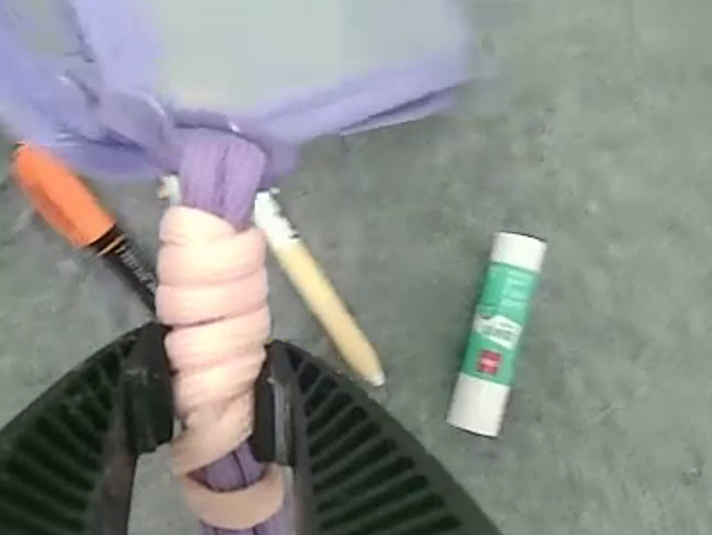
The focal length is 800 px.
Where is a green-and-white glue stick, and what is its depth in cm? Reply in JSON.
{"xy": [496, 332], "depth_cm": 32.2}
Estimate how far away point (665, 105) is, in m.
0.366
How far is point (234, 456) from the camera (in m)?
0.130
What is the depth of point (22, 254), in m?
0.283
